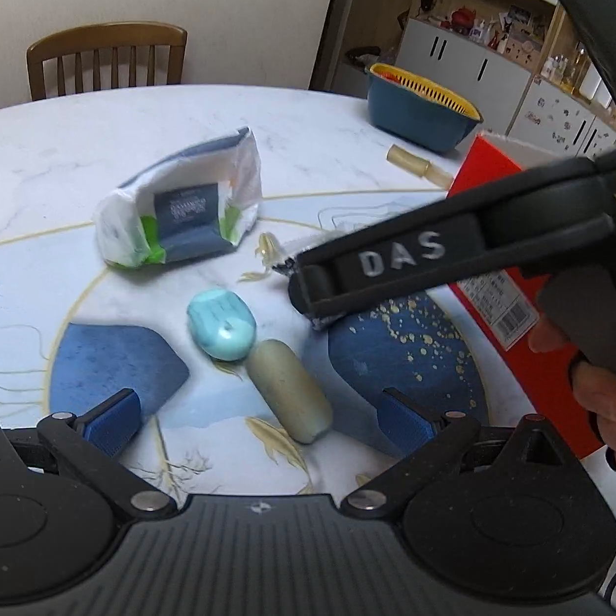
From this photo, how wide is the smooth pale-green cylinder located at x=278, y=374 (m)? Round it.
About 0.02m
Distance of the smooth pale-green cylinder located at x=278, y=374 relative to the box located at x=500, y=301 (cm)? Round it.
About 17cm
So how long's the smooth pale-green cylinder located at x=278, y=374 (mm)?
About 50mm
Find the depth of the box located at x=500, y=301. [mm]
About 214mm
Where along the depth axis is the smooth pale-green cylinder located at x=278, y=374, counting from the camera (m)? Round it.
About 0.16m
